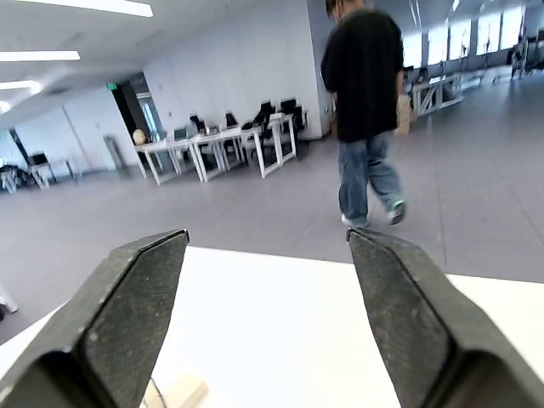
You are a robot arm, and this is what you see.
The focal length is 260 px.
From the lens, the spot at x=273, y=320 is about 41.3 cm away.
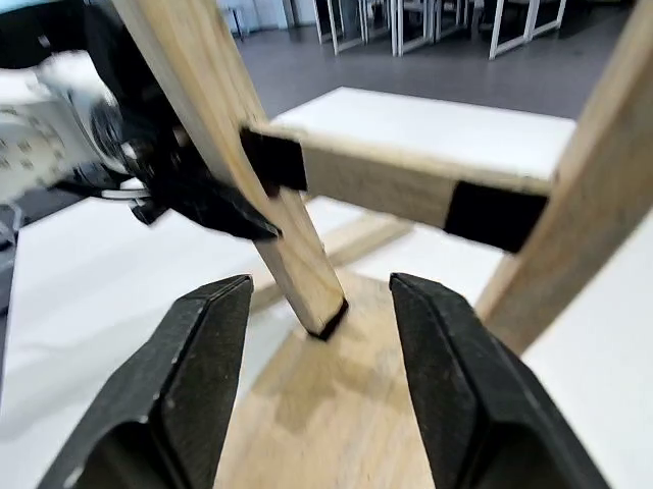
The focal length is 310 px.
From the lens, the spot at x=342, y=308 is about 24.6 cm away.
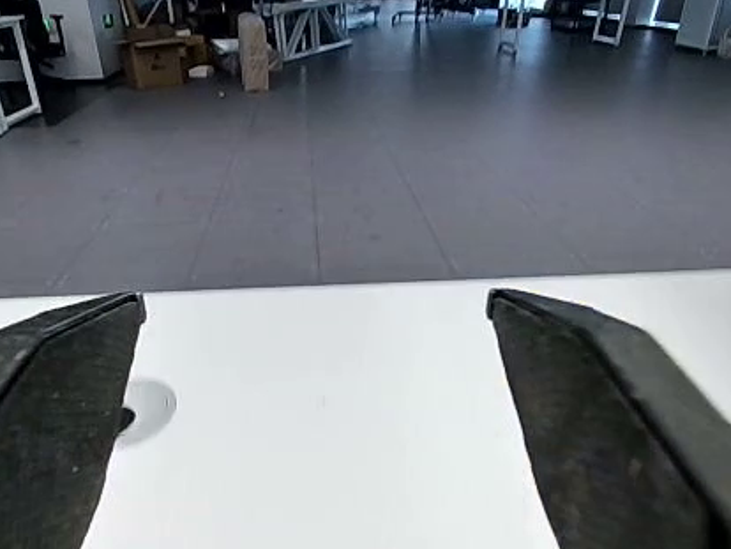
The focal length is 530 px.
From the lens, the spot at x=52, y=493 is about 6.7 cm away.
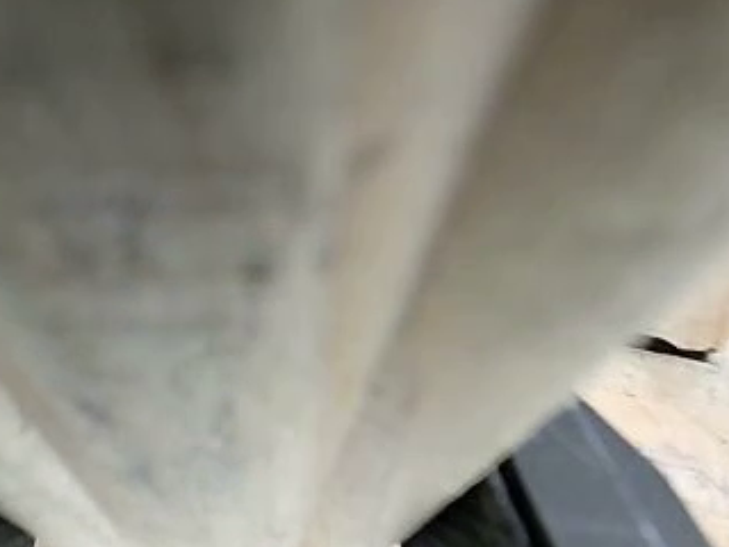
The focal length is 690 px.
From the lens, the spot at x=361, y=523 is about 7.3 cm away.
